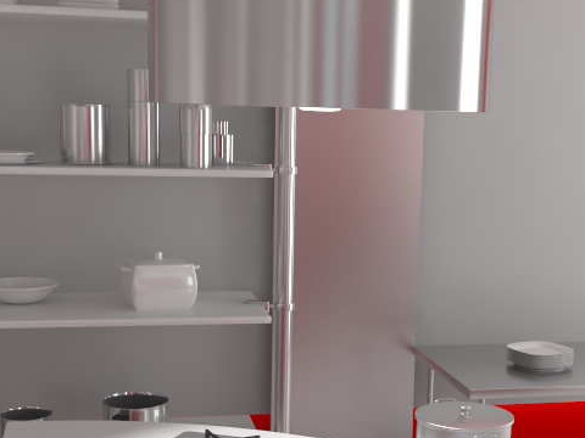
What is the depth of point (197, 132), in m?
3.669
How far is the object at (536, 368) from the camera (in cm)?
420.8
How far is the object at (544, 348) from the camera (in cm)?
419.9
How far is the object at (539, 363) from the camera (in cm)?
420.6
